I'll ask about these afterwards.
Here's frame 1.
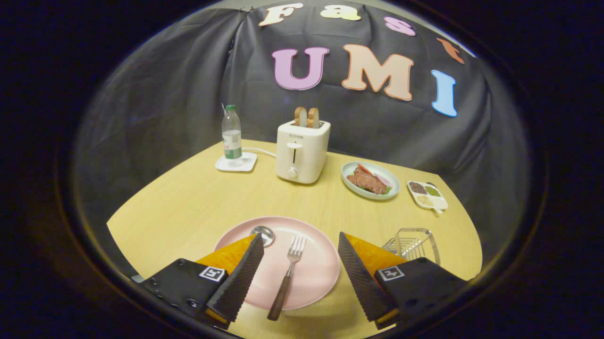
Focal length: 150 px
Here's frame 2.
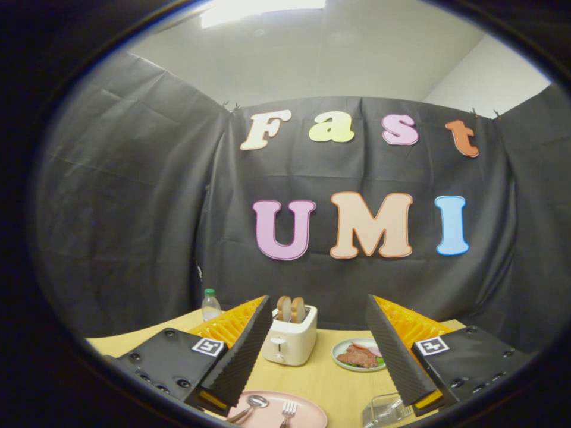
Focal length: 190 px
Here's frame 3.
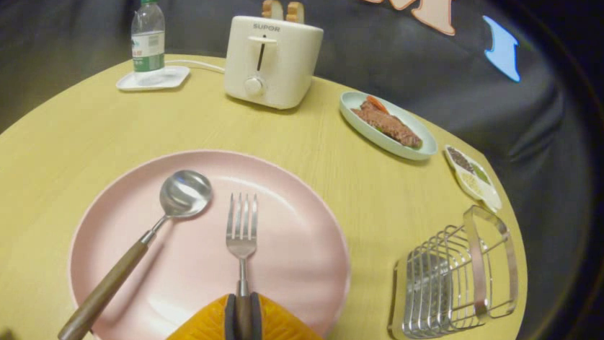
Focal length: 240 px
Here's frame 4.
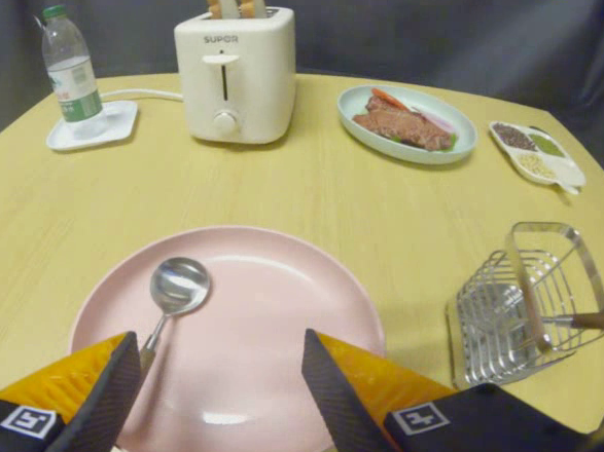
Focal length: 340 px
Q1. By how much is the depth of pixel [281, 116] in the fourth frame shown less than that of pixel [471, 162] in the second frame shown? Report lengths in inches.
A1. 8.5 in

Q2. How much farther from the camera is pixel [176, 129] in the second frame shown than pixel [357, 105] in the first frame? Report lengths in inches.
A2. 9.5 in

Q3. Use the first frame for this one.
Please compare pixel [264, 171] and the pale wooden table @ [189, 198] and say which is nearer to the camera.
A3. the pale wooden table @ [189, 198]

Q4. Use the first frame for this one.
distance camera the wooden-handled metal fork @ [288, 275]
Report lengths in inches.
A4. 7.9 in

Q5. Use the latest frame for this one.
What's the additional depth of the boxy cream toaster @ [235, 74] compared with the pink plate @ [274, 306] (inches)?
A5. 2.9 in

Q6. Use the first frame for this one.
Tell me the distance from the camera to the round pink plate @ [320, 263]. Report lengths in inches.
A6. 8.9 in

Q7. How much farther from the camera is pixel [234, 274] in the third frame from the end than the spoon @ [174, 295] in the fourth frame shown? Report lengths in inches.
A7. 25.7 in

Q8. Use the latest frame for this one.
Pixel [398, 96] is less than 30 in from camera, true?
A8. yep

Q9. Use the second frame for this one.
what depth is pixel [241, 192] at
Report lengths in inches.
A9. 37.5 in

